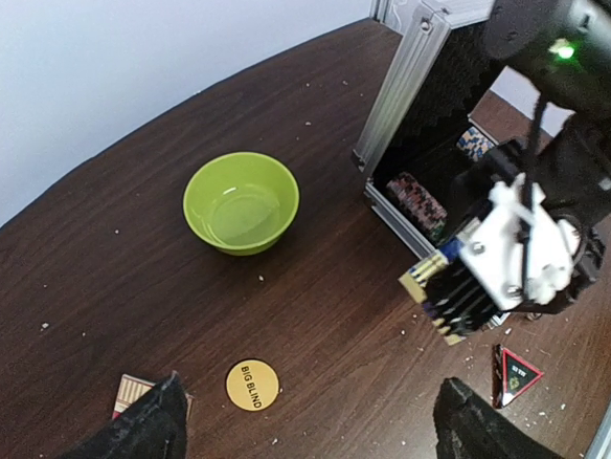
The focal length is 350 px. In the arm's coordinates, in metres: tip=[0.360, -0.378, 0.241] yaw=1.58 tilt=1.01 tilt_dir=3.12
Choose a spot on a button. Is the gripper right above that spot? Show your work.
Button: at (250, 385)
Spot straight below the gripper: (295, 417)
Error right in the image: about -0.042 m
Error up in the image: about 0.029 m
Image right, in the arm's axes = (cos(yaw), sin(yaw)) = (cos(1.58), sin(1.58)) = (-0.009, 1.000)
Image up, in the arm's axes = (-sin(yaw), cos(yaw)) = (-1.000, -0.009)
Move = error right * image right + error up * image up = -0.042 * (-0.009, 1.000) + 0.029 * (-1.000, -0.009) = (-0.029, -0.042) m
New position = tip + move = (0.360, -0.378) + (-0.029, -0.042) = (0.331, -0.420) m
Distance to move = sqrt((-0.029)^2 + (-0.042)^2) = 0.051 m
Lined up (within 0.02 m)? 0.051 >= 0.02, so no
